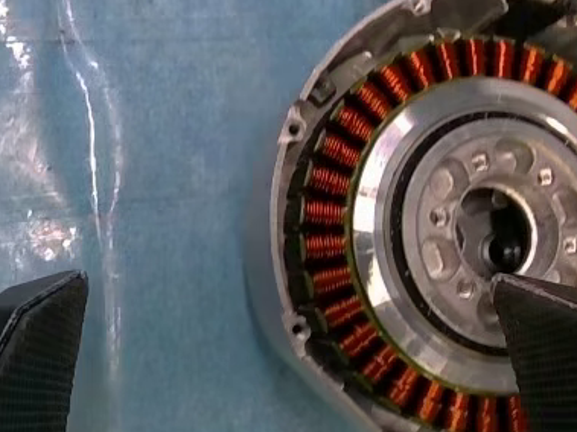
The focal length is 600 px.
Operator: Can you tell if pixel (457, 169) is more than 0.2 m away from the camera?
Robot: nope
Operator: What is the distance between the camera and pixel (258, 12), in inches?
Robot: 6 in
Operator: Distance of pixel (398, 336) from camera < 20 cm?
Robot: yep
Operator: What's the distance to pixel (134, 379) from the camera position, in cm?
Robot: 12 cm
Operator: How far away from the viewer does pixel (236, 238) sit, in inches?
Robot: 5 in
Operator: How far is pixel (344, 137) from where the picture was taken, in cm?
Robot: 11 cm
